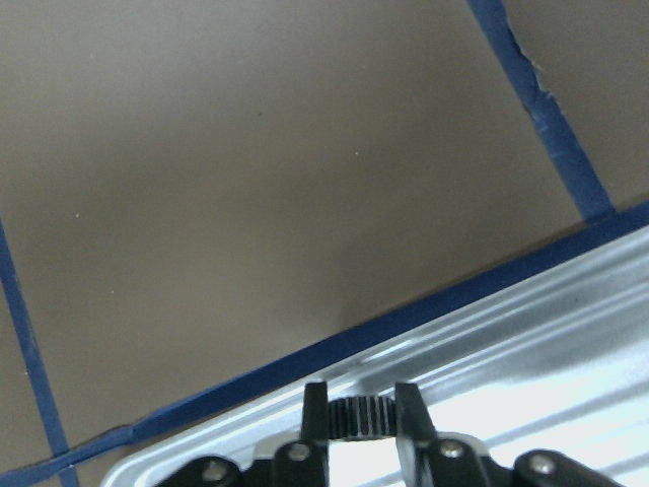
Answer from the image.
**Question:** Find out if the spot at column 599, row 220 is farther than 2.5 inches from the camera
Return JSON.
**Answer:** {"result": true}

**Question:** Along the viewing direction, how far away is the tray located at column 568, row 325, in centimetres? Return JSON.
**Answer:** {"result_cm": 15.3}

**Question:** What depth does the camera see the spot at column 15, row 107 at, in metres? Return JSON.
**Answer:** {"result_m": 0.235}

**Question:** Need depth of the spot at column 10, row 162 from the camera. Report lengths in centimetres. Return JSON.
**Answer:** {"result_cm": 23.3}

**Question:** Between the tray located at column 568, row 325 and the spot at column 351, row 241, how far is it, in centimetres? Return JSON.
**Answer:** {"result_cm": 7.9}

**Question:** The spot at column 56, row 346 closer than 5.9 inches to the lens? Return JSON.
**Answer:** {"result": false}

